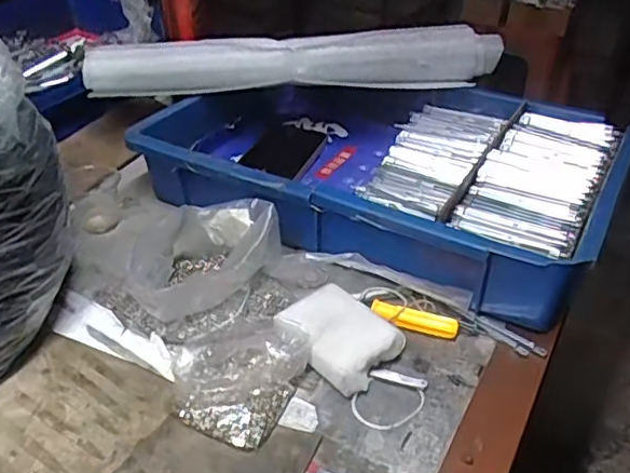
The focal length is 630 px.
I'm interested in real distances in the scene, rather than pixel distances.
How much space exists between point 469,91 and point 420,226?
253 millimetres

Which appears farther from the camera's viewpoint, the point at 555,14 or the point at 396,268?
the point at 555,14

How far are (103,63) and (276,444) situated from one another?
1.371 feet

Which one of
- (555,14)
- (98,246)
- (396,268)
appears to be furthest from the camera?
(555,14)

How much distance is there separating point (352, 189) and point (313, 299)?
18.9 centimetres

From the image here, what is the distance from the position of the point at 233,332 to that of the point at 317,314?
6.5 centimetres

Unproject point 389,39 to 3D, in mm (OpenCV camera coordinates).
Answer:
(77, -202, 641)

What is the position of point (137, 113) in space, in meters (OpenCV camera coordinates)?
(-0.209, -0.145, 0.742)

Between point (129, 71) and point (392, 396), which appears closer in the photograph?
point (392, 396)

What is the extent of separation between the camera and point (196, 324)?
0.48 metres

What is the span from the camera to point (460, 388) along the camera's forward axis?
44.3cm

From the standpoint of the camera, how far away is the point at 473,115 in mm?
677

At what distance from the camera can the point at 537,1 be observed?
5.081 ft

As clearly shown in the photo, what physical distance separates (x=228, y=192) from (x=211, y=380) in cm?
20.5

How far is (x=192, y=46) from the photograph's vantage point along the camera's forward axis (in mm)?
628

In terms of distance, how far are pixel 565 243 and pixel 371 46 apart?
0.951 feet

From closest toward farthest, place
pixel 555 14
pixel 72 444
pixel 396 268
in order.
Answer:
1. pixel 72 444
2. pixel 396 268
3. pixel 555 14

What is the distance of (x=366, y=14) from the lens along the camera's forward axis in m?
2.22

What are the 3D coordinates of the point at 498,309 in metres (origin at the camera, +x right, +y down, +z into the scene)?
(0.147, 0.058, 0.497)

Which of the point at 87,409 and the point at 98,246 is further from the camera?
the point at 98,246

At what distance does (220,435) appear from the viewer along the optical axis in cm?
40.7

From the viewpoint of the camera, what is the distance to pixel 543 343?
47.0 cm

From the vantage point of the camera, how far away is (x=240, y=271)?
47.8 cm
